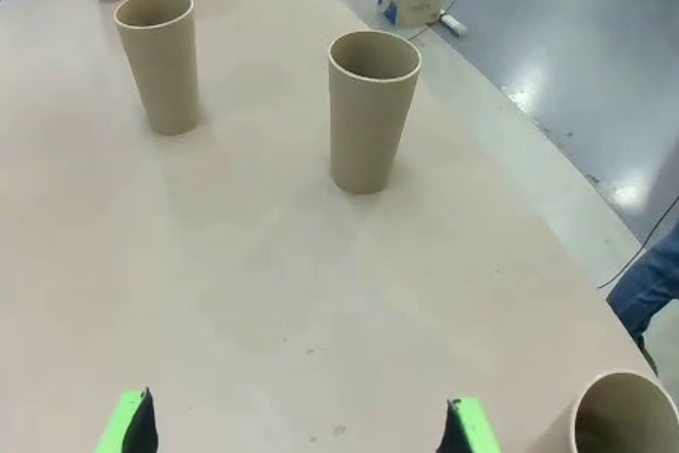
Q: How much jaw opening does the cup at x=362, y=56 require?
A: 7.3 cm
